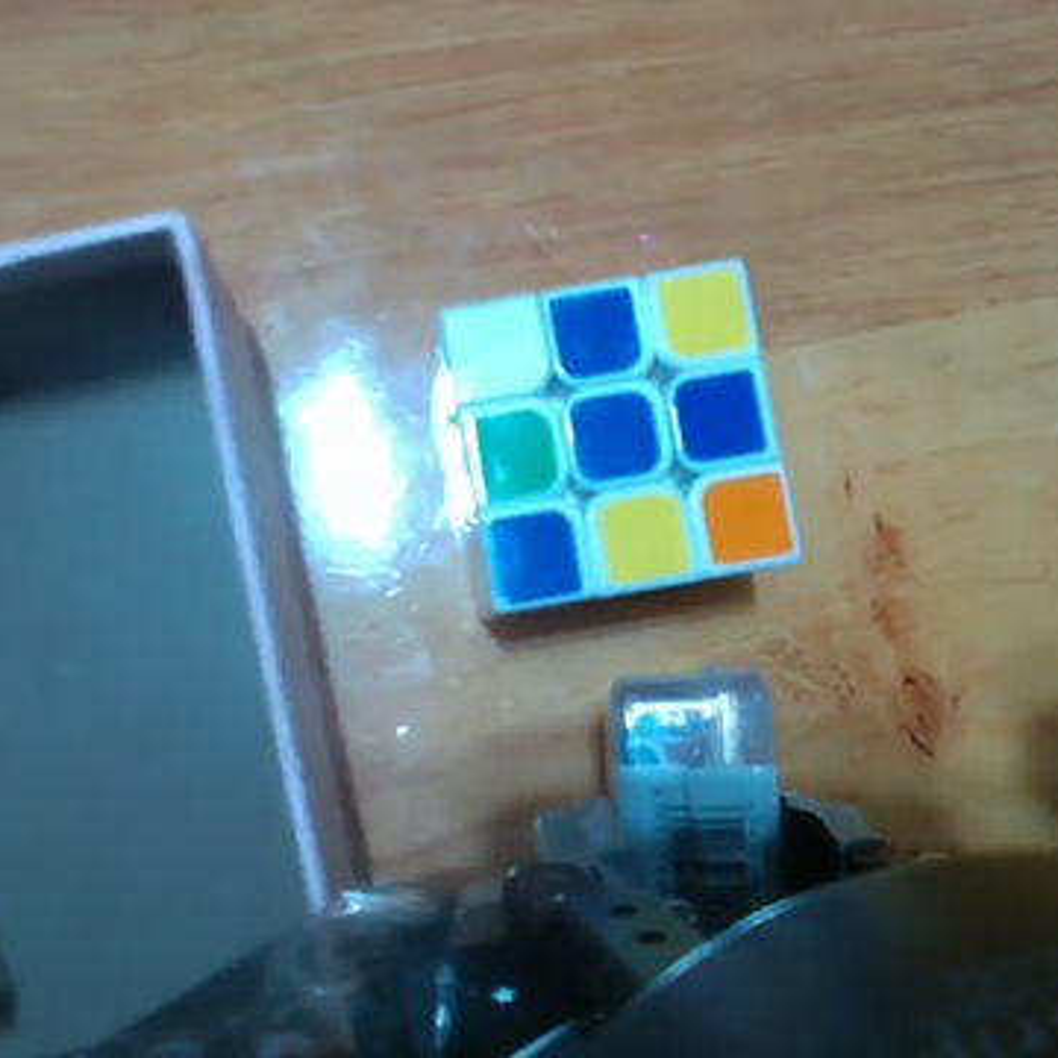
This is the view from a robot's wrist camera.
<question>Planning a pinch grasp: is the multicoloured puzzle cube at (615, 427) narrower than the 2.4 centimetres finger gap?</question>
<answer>No</answer>
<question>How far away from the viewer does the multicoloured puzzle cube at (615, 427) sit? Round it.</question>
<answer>Depth: 23 centimetres.</answer>
